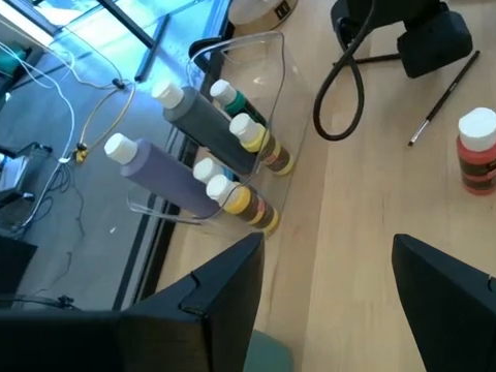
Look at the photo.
Operator question: is the white cap at pixel (477, 124) to the gripper's left in this view? Write 1 for yes and 0 for no. Answer: 0
Gripper needs to go left or right to reach the lilac bottle? Answer: Left!
on the wrist cam picture how far up or down is the white cap at pixel (477, 124) from where the fingers aim
In inches, please. Answer: 0.6 inches up relative to the gripper axis.
